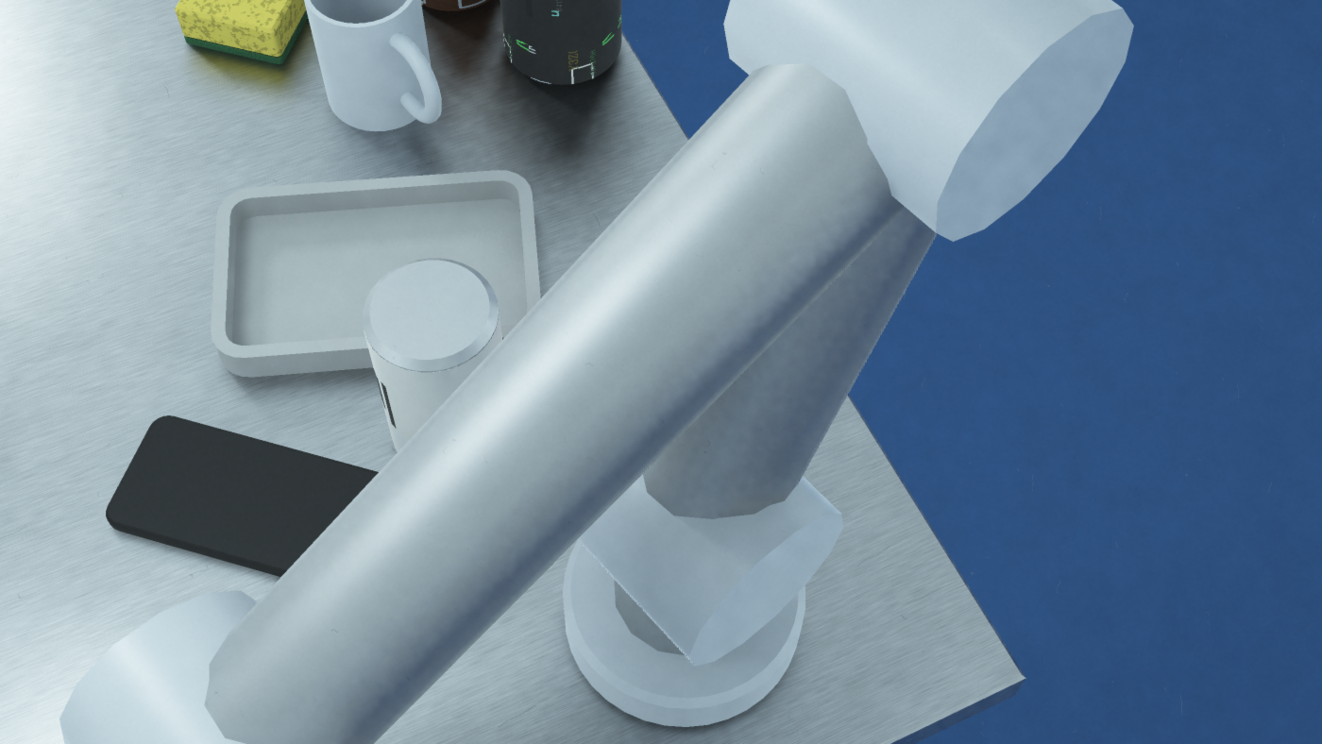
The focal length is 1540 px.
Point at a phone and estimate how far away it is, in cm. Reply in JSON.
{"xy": [230, 495], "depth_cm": 82.0}
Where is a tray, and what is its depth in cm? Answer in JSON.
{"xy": [342, 246], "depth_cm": 91.1}
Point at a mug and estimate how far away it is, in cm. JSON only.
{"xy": [375, 61], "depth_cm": 90.9}
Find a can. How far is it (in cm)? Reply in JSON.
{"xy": [427, 337], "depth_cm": 74.0}
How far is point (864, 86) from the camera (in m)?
0.492
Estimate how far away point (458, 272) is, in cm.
76.0
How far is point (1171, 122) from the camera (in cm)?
219.9
